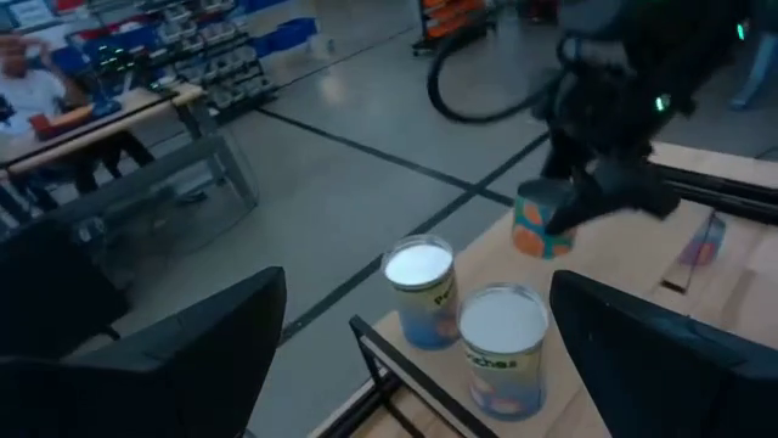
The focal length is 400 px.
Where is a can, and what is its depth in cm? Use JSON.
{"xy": [503, 314], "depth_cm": 30.1}
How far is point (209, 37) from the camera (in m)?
4.050
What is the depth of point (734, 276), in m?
0.556
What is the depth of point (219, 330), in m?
0.070
